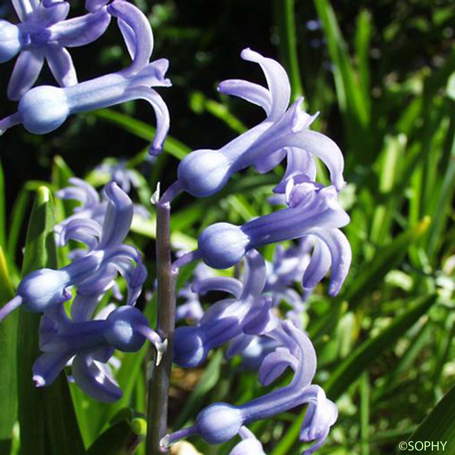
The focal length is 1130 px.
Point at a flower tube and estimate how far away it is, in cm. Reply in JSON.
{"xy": [259, 137], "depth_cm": 18.9}
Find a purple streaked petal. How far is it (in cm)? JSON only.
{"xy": [316, 149], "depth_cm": 18.5}
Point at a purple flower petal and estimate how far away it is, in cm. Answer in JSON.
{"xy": [272, 82], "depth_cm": 18.7}
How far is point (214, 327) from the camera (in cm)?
20.1
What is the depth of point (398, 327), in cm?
27.9
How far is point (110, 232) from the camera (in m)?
0.200
